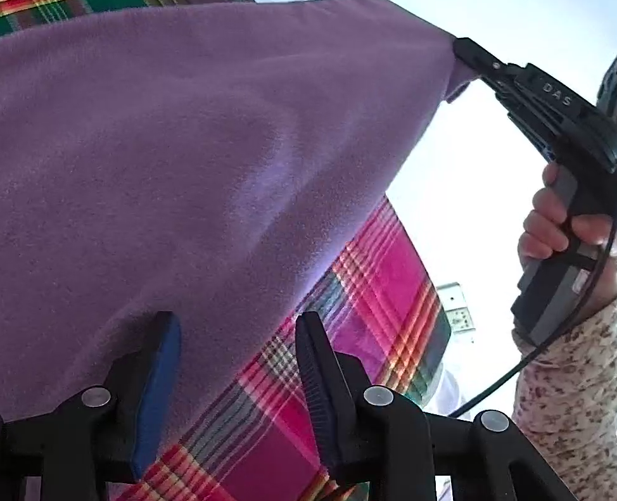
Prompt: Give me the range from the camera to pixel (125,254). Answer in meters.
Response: 0.120

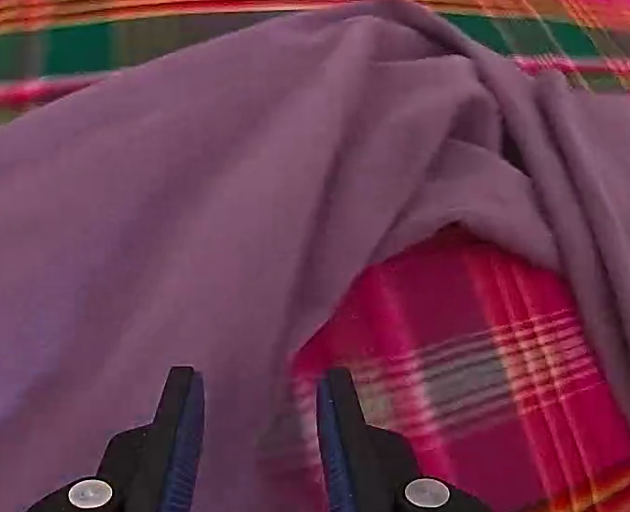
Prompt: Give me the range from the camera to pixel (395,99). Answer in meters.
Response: 0.214

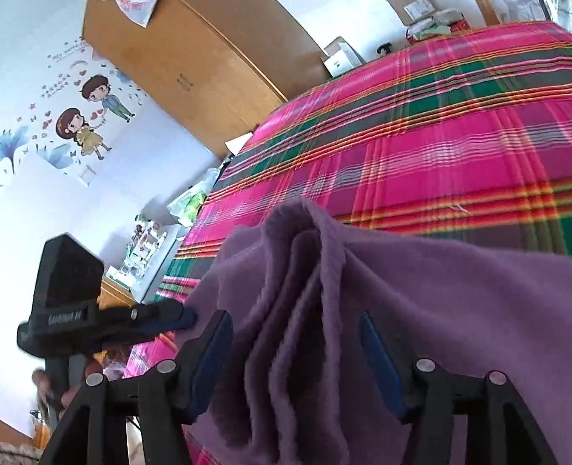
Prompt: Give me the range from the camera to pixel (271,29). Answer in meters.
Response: 1.035

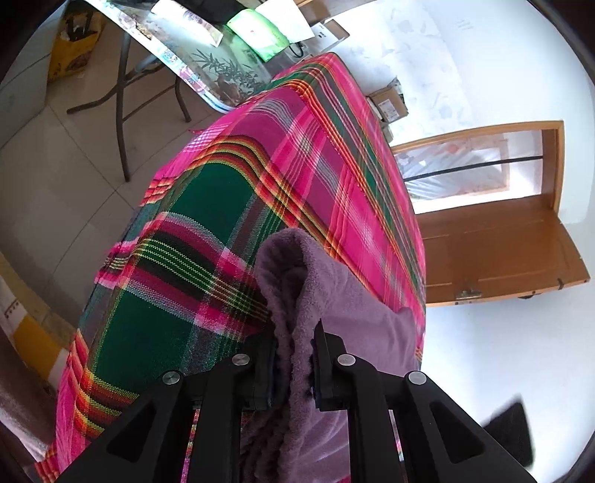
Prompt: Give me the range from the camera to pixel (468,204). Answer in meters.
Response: 1.665

